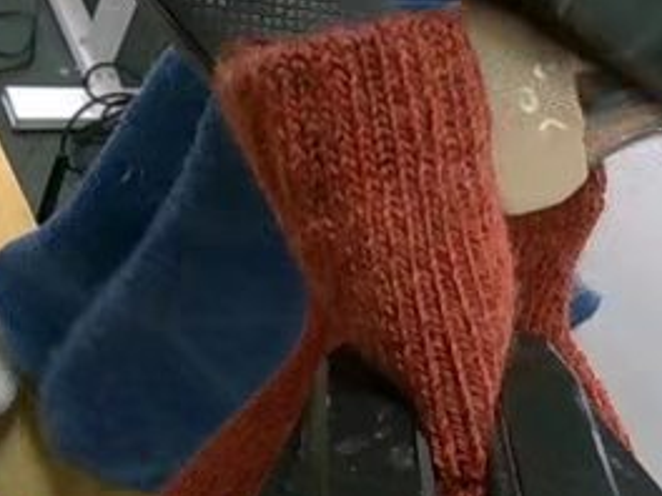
foreground pick, the spot at pixel (101, 184) vs the spot at pixel (490, 354):
the spot at pixel (490, 354)
sensor-to-spot at pixel (221, 469) distance:
10.2 cm
the spot at pixel (111, 439) depth (from camera):
24.1 cm
the spot at pixel (16, 449)-the spot at pixel (435, 196) closer to camera:
the spot at pixel (435, 196)
the spot at pixel (535, 204) range from camera:
8.7 cm
point-to-point distance the spot at pixel (101, 184)–the spot at pixel (435, 196):
16.4 cm
